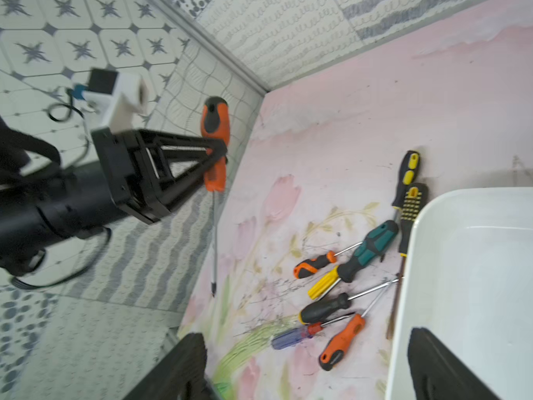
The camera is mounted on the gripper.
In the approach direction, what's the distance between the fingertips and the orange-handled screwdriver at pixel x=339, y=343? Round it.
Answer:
17 centimeters
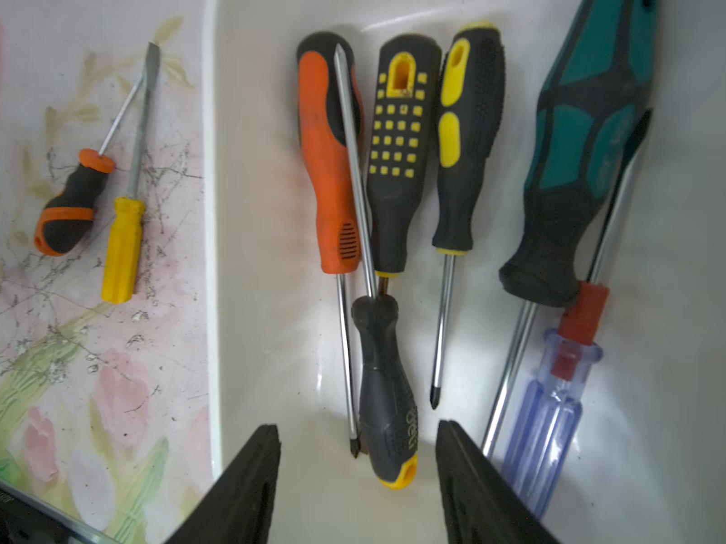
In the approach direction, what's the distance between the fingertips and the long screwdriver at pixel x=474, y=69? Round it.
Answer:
7 centimeters
